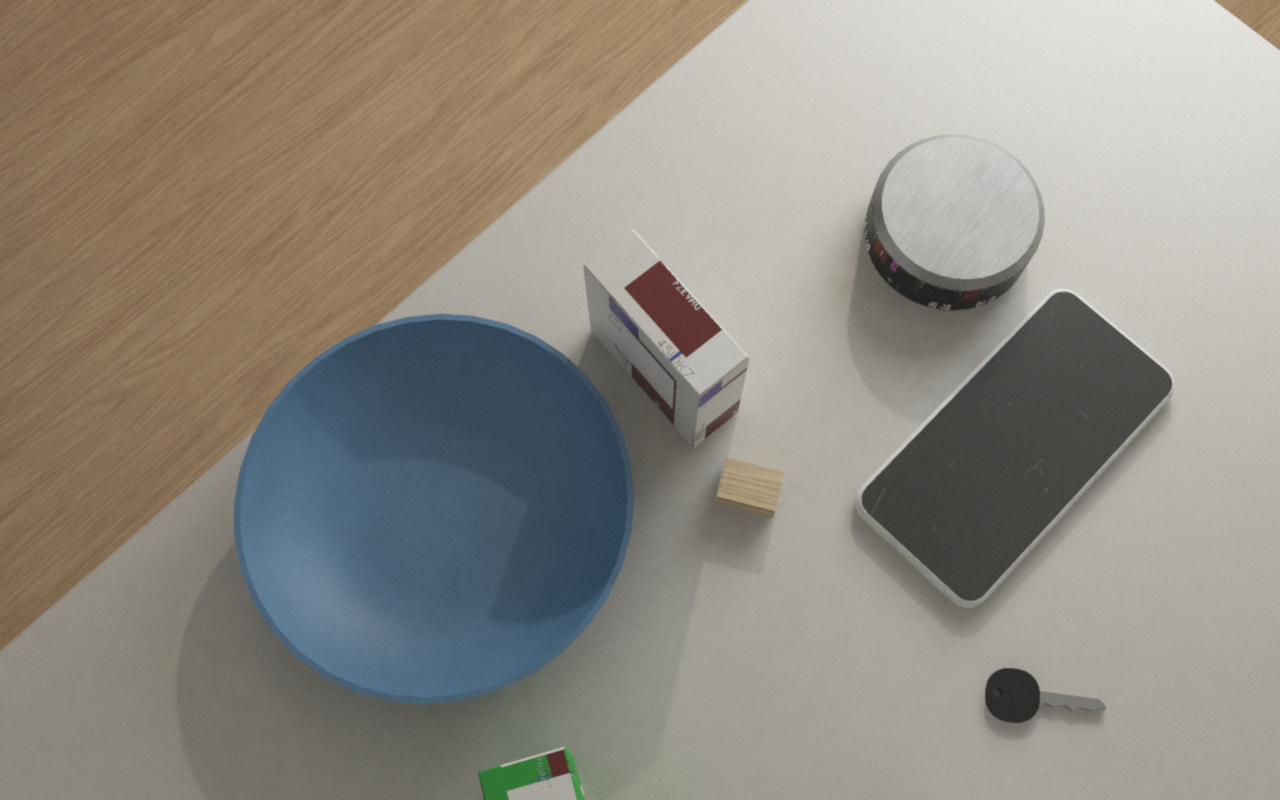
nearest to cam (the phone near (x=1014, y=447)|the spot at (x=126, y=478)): phone near (x=1014, y=447)
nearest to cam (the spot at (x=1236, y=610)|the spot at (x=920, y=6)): spot at (x=1236, y=610)
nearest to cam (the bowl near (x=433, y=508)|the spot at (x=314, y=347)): bowl near (x=433, y=508)
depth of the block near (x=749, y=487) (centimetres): 63.0
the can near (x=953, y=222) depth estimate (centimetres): 65.0
